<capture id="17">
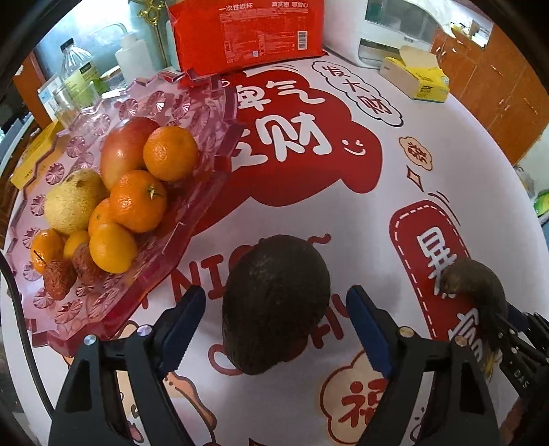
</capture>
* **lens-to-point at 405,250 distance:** 15.3cm.
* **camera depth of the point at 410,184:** 18.2cm.
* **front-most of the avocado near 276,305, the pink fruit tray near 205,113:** The avocado.
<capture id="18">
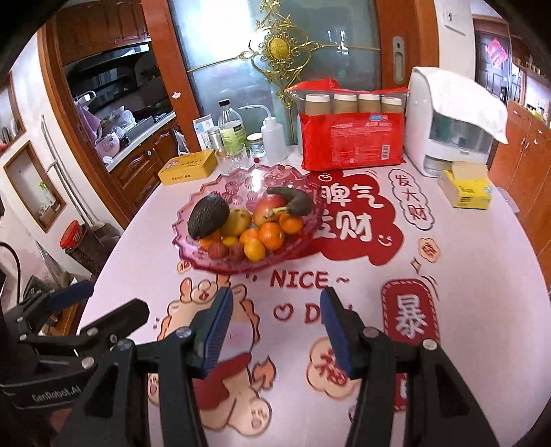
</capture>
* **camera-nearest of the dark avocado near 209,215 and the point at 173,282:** The dark avocado near 209,215.
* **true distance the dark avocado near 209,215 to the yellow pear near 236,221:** 6.3cm.
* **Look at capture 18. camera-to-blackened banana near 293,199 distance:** 32.6cm.
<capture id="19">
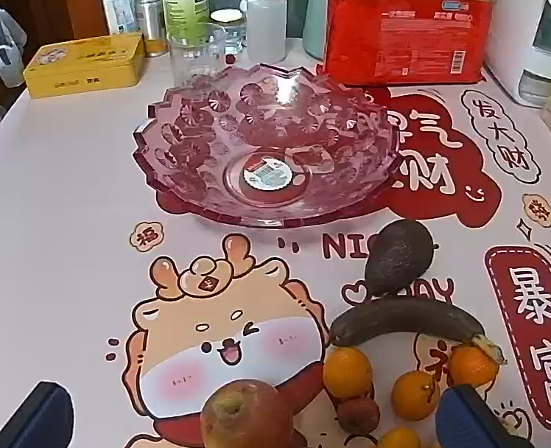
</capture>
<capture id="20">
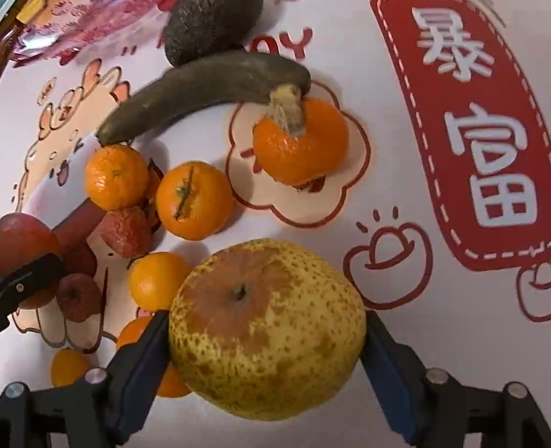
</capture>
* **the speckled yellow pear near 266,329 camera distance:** 8.1cm.
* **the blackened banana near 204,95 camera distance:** 15.5cm.
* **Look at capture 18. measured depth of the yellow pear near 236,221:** 36.1cm.
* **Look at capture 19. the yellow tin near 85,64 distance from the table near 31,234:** 29.9cm.
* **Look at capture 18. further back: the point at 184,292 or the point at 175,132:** The point at 175,132.
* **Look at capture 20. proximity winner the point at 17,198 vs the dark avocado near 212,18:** The dark avocado near 212,18.
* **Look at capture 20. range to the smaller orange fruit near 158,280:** 13.7cm.
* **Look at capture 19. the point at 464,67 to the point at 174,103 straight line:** 47.2cm.
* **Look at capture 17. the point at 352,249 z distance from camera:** 15.4cm.
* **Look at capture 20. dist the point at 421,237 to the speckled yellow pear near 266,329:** 9.4cm.
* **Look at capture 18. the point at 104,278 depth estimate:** 39.2cm.
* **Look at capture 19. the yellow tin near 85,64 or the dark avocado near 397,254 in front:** The dark avocado.
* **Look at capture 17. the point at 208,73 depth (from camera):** 25.0cm.
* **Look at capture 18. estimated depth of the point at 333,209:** 42.1cm.
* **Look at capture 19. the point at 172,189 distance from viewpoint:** 41.5cm.
